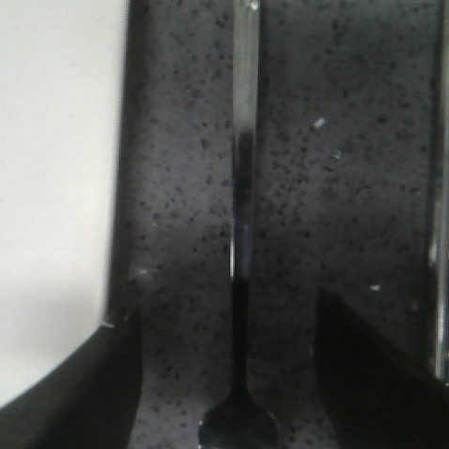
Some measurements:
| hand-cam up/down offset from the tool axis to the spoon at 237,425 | 0.04m down. |
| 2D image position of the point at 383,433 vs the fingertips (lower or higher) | Lower. |
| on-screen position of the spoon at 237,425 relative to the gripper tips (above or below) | Below. |
